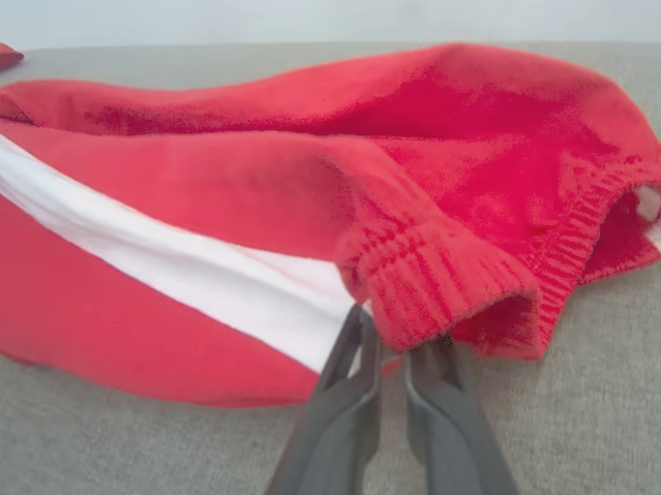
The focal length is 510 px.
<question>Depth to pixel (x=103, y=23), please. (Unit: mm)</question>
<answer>707 millimeters</answer>
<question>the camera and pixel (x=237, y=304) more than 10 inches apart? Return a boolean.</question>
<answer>False</answer>
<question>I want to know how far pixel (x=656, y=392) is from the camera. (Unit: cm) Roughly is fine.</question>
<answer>14 centimeters</answer>
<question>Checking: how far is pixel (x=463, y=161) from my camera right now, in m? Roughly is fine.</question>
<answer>0.18 meters</answer>
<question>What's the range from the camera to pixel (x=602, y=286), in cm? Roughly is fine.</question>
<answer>16 centimeters</answer>
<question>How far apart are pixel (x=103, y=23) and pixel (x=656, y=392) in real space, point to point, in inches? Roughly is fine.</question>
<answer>30 inches</answer>
